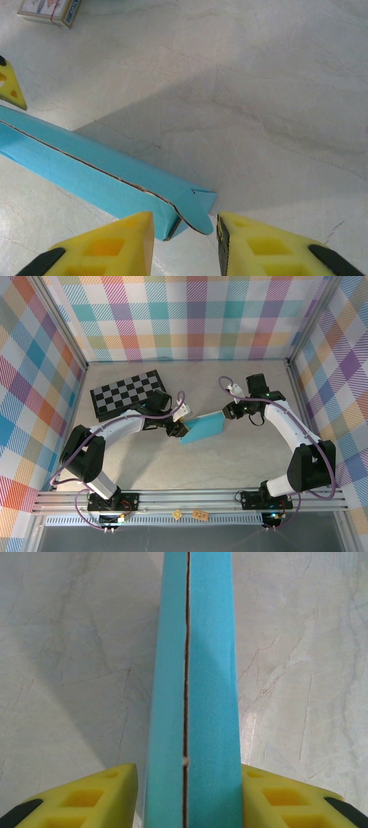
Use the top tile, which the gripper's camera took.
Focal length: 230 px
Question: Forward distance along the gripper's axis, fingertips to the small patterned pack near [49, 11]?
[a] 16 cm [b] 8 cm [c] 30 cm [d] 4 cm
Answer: c

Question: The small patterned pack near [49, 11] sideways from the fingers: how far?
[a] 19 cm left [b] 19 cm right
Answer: a

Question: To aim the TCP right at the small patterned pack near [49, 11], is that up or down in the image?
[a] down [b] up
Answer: b

